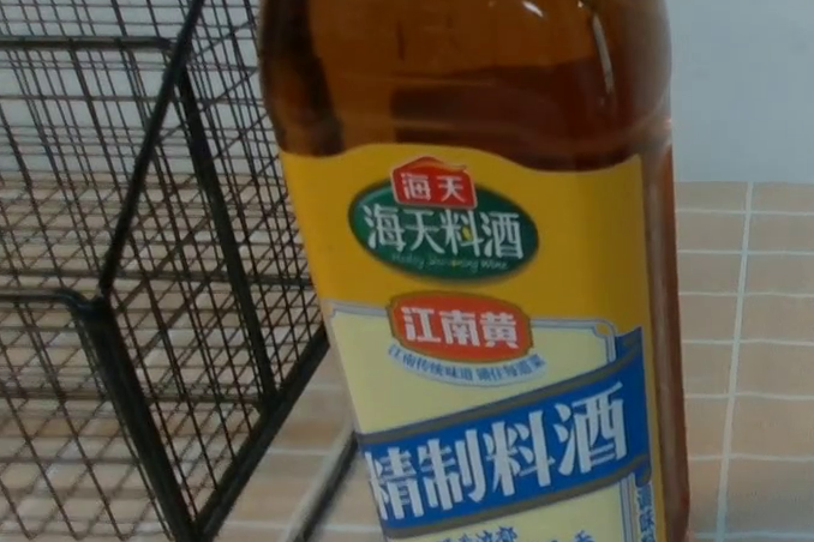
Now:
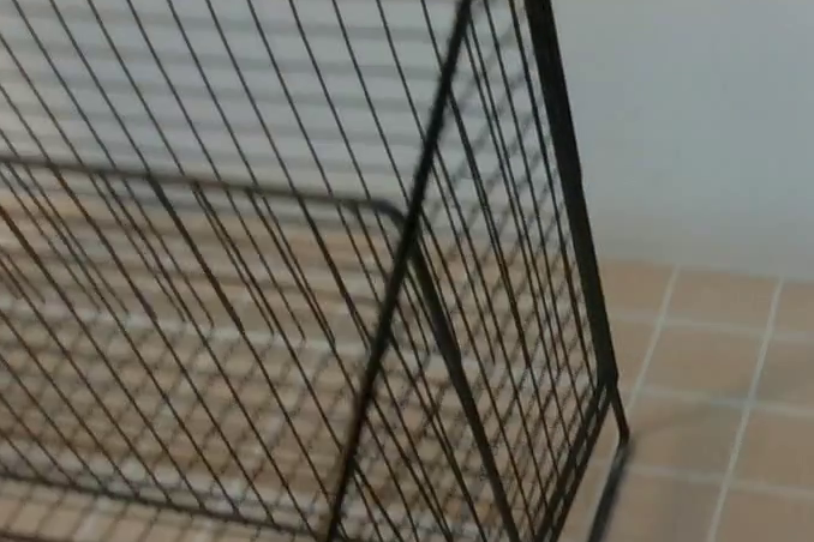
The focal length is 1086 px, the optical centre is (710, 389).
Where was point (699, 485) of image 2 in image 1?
hidden
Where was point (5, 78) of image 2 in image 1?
out of view
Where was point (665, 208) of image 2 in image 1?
hidden
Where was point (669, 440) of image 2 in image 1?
hidden
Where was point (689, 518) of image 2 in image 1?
hidden
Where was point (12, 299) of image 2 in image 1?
out of view
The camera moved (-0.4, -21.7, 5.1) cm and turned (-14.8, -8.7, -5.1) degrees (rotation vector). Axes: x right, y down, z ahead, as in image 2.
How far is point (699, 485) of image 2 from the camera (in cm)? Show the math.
In image 1: hidden, so can't triangulate
Depth by eye ≈ 43.2 cm
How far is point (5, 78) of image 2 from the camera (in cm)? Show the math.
In image 1: out of view, so can't triangulate
Depth by eye ≈ 50.0 cm
